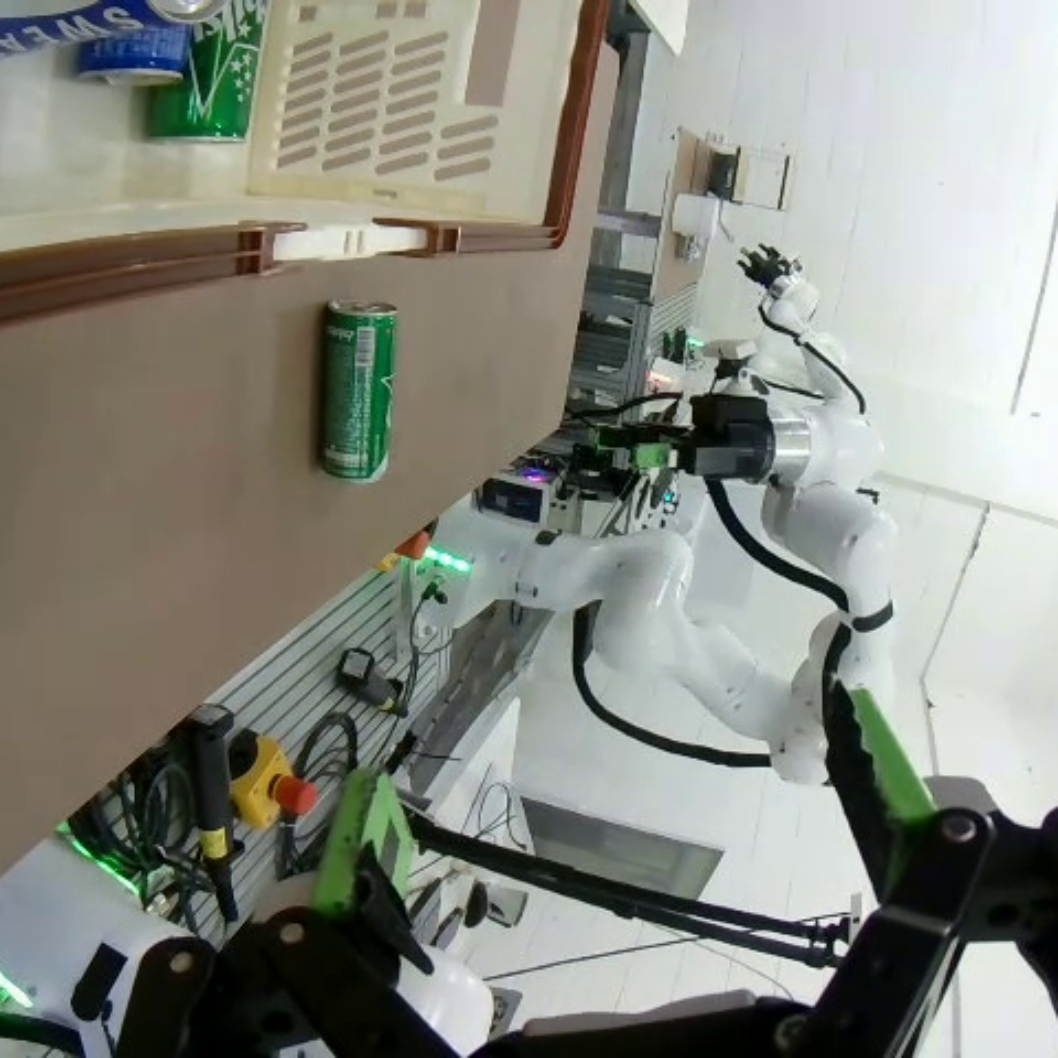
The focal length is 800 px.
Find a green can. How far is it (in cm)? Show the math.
Pixel: (355, 389)
Edges: (320, 390), (390, 393)
Span in pixels = sqrt((390 - 320)^2 + (393 - 390)^2) = 70 px
Actual span: about 5.4 cm
Depth = focal length * actual span / span in pixels = 800 * 5.4 / 70 = 61.7 cm
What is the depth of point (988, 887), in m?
0.09
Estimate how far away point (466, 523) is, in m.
1.16
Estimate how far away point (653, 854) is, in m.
1.19
